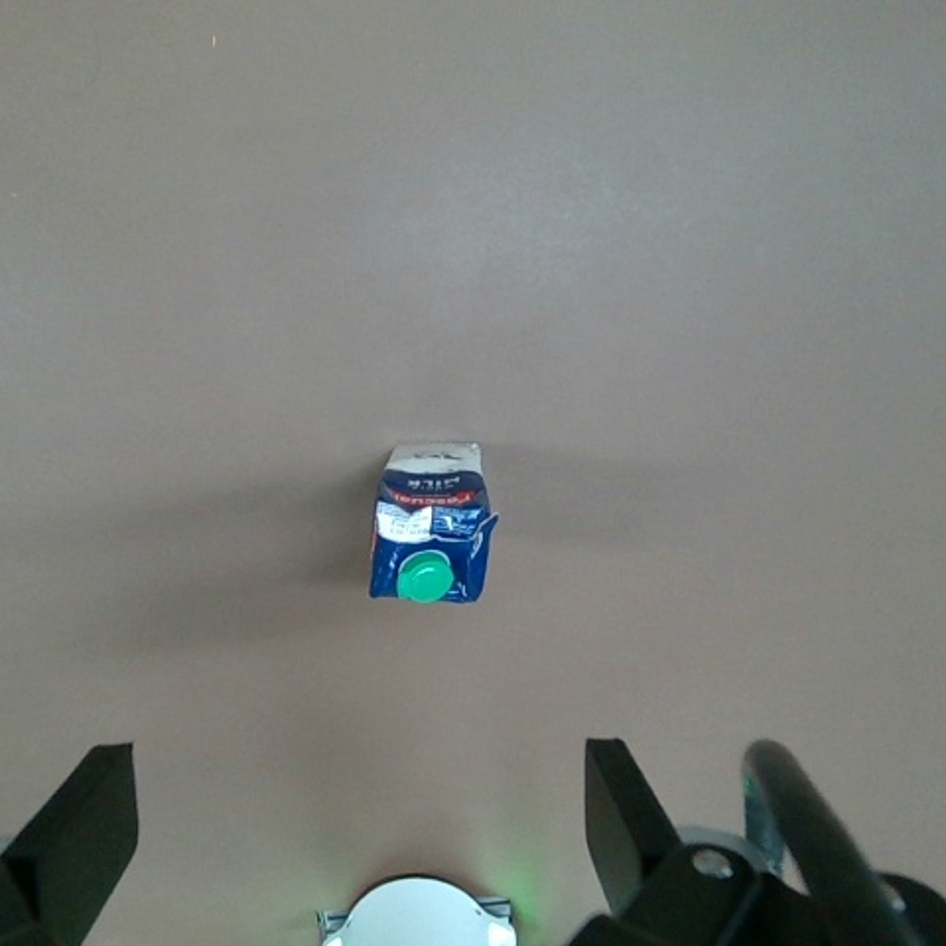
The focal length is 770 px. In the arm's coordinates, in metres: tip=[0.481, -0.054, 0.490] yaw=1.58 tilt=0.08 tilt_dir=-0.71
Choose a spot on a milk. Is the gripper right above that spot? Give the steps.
Milk: pixel (434, 523)
Going straight down, the gripper lands at: (418, 460)
Gap right in the picture ≈ 0.013 m
Gap up in the picture ≈ -0.021 m
Picture right, in the arm's axes = (cos(yaw), sin(yaw)) = (cos(1.58), sin(1.58)) = (-0.009, 1.000)
Picture up, in the arm's axes = (-sin(yaw), cos(yaw)) = (-1.000, -0.009)
Move = gap right × picture right + gap up × picture up = 0.013 × (-0.009, 1.000) + (-0.021) × (-1.000, -0.009) = (0.021, 0.013) m
Target = tip + move = (0.481, -0.054) + (0.021, 0.013) = (0.502, -0.041) m
Length of the move = √(0.021² + 0.013²) = 0.025 m
Lined up (within 0.02 m)? 0.025 ≥ 0.02, so no
